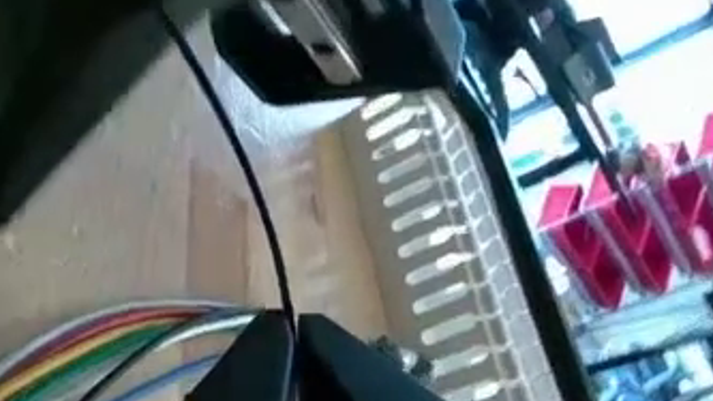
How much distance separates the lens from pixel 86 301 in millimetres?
157

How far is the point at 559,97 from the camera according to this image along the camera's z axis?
245.0 cm

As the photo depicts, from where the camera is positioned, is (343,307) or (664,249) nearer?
(343,307)

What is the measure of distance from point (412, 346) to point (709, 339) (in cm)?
296.7

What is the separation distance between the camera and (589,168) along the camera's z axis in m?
3.129

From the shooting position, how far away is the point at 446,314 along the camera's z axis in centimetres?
30.6

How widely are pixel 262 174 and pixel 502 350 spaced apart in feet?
0.392

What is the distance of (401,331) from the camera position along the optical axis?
12.29 inches

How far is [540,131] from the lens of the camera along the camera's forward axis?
3092 millimetres

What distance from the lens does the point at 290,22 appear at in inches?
6.59

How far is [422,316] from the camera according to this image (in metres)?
0.311

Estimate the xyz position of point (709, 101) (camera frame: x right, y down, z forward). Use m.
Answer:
(1.495, -0.420, 3.319)

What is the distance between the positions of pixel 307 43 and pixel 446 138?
0.789ft

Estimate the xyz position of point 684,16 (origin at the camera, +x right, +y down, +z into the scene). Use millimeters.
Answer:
(1364, -779, 3261)

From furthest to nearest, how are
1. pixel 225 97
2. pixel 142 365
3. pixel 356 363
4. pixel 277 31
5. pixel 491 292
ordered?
pixel 491 292
pixel 225 97
pixel 277 31
pixel 142 365
pixel 356 363

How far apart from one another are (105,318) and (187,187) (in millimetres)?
67

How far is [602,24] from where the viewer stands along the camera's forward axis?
2.531 metres

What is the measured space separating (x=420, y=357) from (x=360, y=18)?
0.172 meters

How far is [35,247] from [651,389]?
3.057m

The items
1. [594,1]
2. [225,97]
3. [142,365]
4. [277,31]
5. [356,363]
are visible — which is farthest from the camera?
[594,1]

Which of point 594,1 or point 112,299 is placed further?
point 594,1

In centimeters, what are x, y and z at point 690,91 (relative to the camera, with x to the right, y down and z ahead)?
(141.6, -46.7, 331.5)

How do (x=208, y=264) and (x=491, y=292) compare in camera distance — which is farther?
(x=491, y=292)
